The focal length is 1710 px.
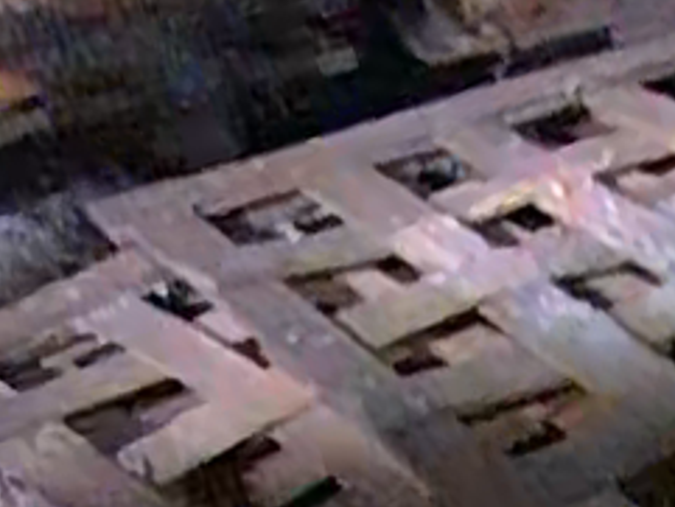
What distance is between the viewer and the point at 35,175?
1.099 m

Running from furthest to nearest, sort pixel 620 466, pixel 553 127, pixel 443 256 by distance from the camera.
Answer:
pixel 553 127
pixel 443 256
pixel 620 466

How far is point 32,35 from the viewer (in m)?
1.060

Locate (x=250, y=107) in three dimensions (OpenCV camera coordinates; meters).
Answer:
(-0.055, -0.095, 1.127)

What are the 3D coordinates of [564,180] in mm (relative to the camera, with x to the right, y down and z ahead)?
(99, -32, 745)

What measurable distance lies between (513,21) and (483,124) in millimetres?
362

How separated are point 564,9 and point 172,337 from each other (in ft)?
1.772

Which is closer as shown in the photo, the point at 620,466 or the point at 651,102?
the point at 620,466

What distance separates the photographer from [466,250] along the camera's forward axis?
0.688 m

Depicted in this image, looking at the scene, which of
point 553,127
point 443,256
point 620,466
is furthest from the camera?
point 553,127

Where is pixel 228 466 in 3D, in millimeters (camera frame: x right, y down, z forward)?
(-39, 76, 620)

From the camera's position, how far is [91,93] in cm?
109.0

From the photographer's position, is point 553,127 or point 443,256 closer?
point 443,256

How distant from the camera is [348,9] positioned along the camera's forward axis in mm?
1095

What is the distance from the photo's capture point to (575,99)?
0.802 m

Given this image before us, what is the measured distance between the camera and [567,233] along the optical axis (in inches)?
27.74

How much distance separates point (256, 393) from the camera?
0.642 metres

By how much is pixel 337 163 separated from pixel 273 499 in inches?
7.81

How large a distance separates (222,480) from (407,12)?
549mm

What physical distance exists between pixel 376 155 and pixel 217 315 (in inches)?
4.89

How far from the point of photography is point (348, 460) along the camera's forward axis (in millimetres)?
609

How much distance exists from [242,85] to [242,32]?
0.043 m
